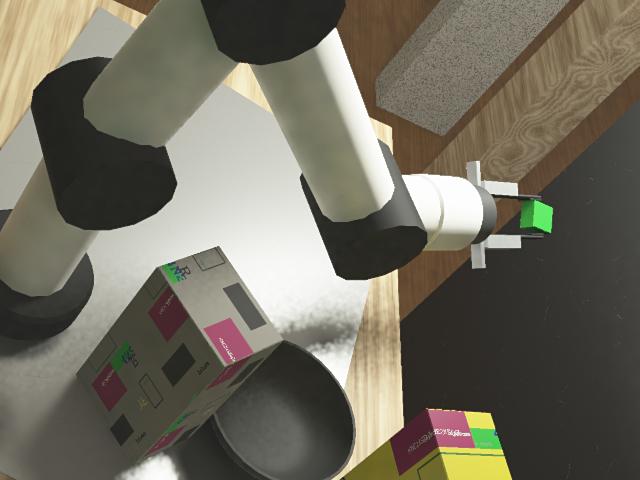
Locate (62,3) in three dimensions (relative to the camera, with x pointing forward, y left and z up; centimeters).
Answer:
(123.7, 28.4, 26.0)

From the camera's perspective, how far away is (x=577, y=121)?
2.635m

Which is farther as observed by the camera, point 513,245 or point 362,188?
point 513,245

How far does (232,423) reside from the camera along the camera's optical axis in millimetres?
1019

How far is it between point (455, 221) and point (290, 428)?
0.820 ft

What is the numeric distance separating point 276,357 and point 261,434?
0.252 ft

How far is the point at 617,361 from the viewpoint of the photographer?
1.262 meters

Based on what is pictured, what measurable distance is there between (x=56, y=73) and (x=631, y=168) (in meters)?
0.780

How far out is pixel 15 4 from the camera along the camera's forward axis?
3.928 ft

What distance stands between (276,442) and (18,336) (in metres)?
0.253

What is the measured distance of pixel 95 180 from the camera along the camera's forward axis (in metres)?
0.810

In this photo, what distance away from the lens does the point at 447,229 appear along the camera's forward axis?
3.498 feet

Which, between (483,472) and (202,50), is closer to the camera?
(202,50)

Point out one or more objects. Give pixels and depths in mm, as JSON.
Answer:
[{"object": "bowl", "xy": [288, 419], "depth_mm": 1056}]

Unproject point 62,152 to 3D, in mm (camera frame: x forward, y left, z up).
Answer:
(816, 187, 64)

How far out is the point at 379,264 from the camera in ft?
3.365

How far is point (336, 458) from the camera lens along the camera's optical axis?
102.8cm
